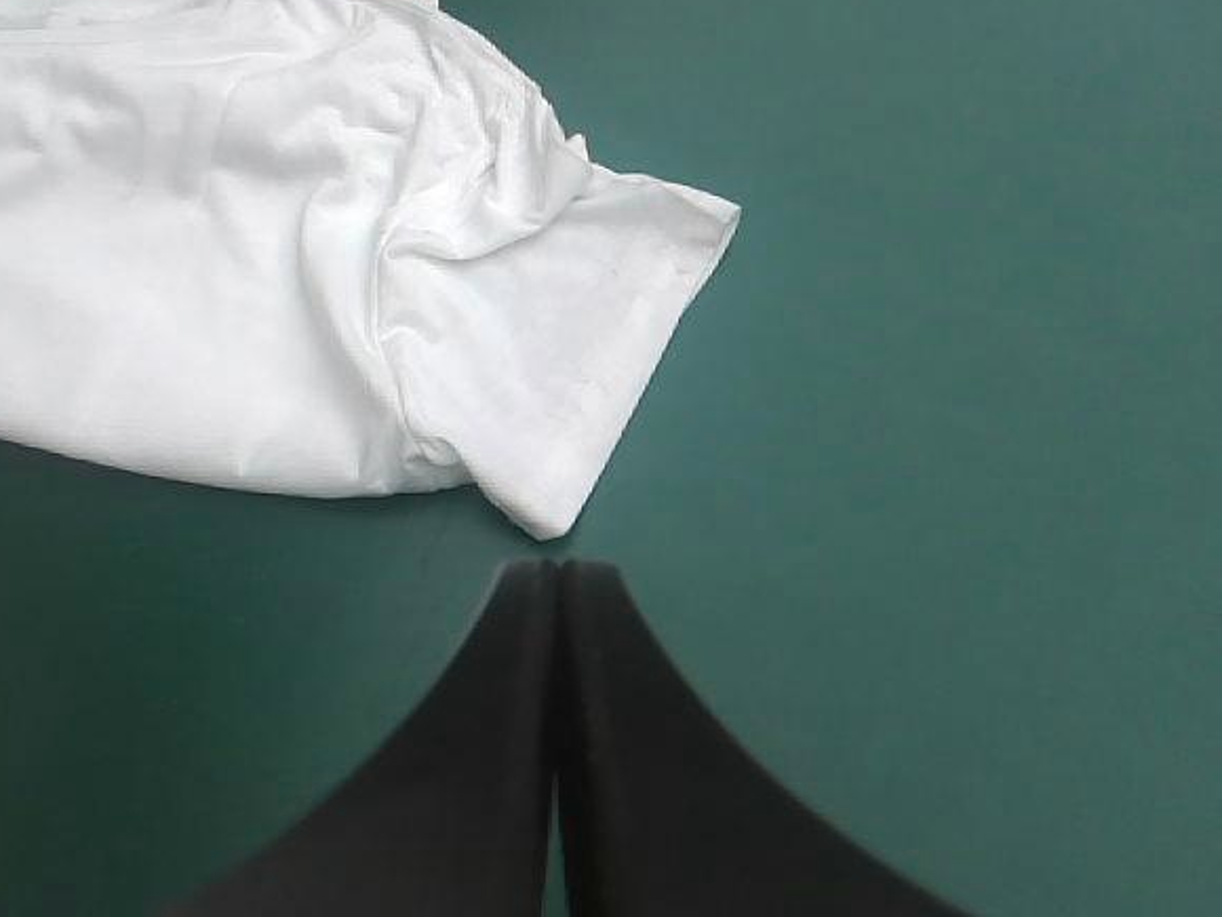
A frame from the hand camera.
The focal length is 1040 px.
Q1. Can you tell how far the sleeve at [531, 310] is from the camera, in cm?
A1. 47

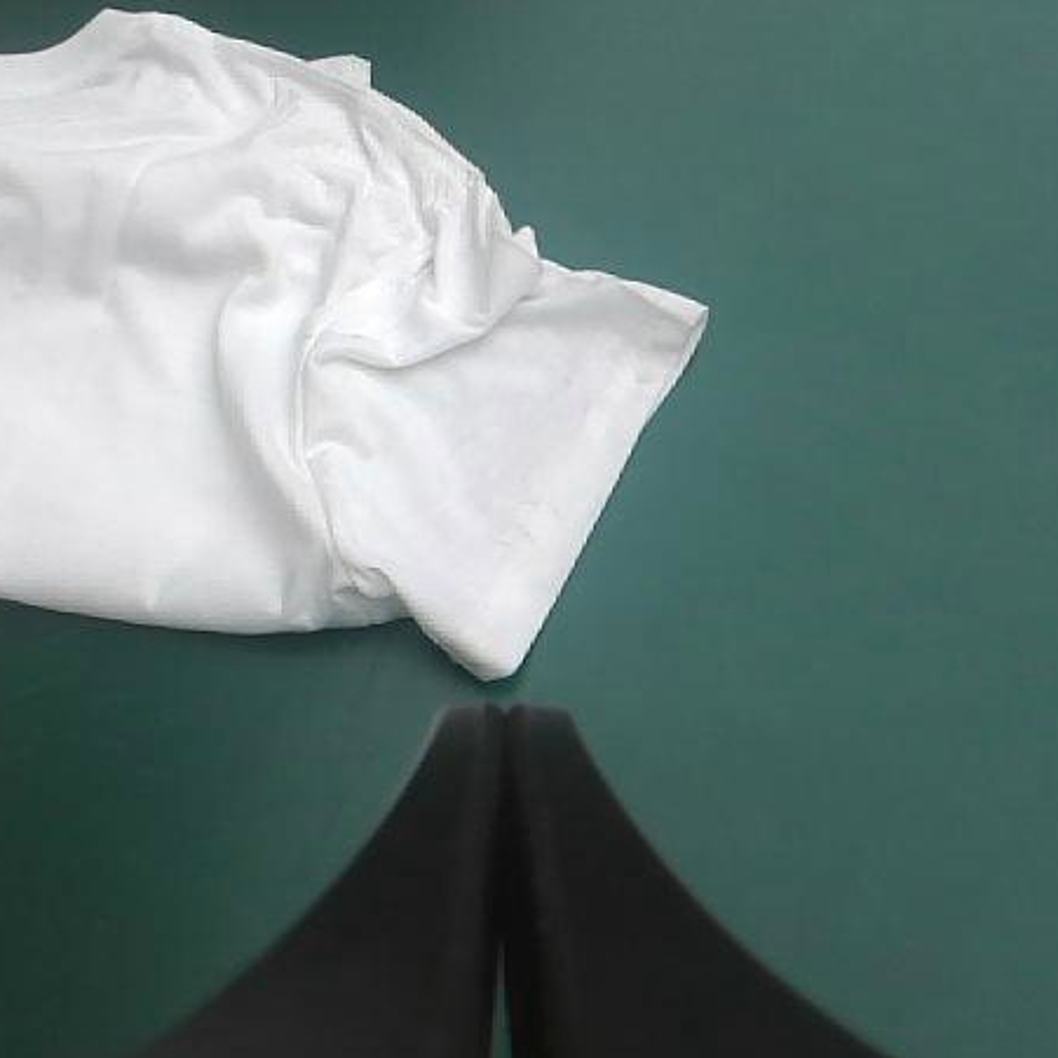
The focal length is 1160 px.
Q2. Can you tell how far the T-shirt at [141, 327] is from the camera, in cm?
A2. 48

